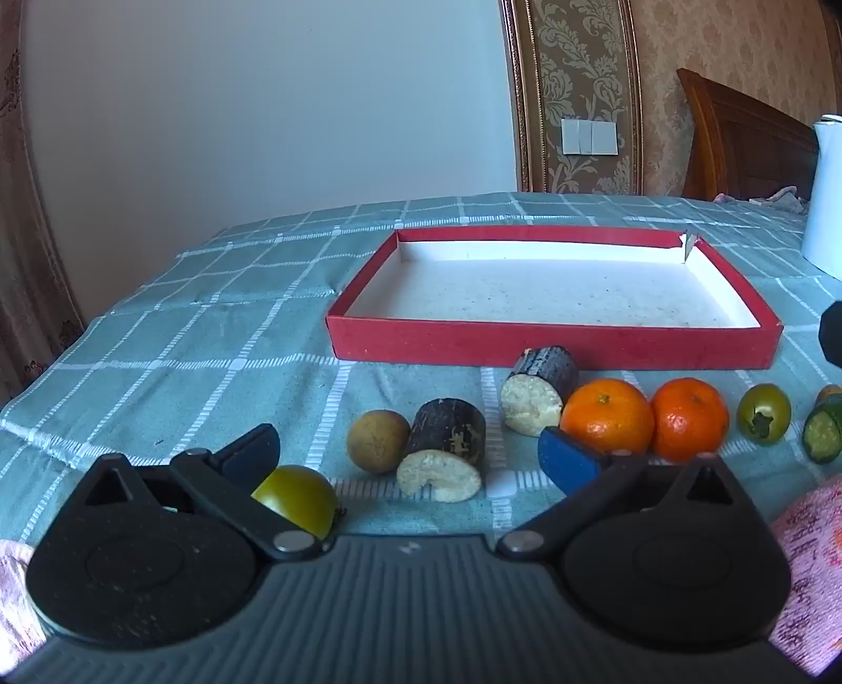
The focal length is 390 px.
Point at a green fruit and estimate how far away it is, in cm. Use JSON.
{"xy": [296, 492], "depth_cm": 13.6}
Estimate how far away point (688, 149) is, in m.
0.919
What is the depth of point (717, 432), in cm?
13.5
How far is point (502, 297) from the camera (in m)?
0.312
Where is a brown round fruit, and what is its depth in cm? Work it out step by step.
Pixel: (378, 435)
Endpoints: (366, 471), (386, 409)
Apparent size = √((386 − 366)² + (471 − 409)²) = 65 px
Actual size ≈ 3.0 cm
Depth = focal length × actual size ÷ apparent size = 390 × 3.0 ÷ 65 = 18.0 cm
